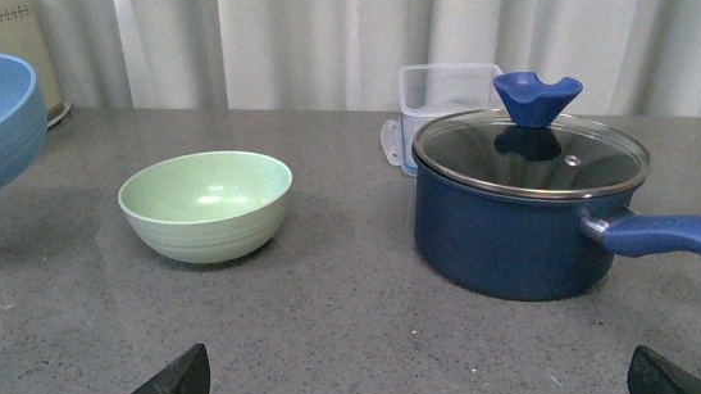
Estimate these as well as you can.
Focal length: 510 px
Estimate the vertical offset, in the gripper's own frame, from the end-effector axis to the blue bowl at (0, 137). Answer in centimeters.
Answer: 3.5 cm down.
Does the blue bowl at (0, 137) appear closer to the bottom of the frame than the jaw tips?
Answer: No.
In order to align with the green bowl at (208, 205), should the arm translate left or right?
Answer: Left.
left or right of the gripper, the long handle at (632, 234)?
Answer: Right.
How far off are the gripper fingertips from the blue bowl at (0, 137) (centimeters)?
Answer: 34.6 cm.
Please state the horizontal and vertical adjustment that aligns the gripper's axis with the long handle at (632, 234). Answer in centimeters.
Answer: 14.5 cm right, then 7.3 cm down.
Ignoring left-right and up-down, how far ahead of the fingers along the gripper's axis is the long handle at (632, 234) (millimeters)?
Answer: 182 mm.
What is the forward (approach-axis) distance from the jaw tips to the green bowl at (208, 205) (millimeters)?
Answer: 345 mm.
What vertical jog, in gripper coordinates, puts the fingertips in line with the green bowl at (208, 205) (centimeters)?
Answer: 13.4 cm down.
